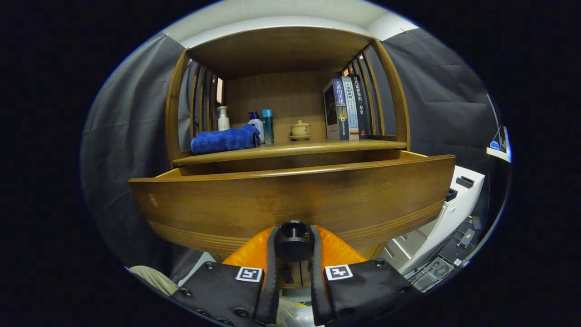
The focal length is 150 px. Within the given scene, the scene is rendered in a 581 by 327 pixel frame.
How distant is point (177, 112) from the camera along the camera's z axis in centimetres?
25.1

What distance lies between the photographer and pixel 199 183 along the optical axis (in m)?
0.129

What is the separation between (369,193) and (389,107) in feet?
2.932

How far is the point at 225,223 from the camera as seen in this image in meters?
0.141

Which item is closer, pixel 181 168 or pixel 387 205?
pixel 387 205

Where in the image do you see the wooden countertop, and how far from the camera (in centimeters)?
[290,150], 26.3 centimeters

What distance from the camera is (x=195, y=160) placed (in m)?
0.265

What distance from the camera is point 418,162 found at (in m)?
0.134

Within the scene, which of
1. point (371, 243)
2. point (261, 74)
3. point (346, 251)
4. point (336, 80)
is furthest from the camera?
point (261, 74)

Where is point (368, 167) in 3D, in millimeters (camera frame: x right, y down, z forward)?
(71, -3, 132)

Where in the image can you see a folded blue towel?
(224, 139)

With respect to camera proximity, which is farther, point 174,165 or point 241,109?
point 241,109

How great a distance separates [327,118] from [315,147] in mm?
351

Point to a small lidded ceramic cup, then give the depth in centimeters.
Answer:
(300,129), 51.8 centimeters

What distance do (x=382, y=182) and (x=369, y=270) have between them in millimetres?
108

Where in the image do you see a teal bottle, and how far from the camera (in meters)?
(268, 126), 0.520 meters

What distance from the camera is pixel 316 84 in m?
0.547

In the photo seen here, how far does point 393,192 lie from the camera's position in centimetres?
14.1

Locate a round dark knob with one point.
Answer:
(294, 240)

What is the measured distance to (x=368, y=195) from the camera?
0.457ft

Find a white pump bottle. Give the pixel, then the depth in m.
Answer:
[223,118], 0.488 m

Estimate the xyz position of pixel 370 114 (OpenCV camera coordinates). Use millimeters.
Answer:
(237, -199, 398)

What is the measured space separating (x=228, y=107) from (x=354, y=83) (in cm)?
52.4
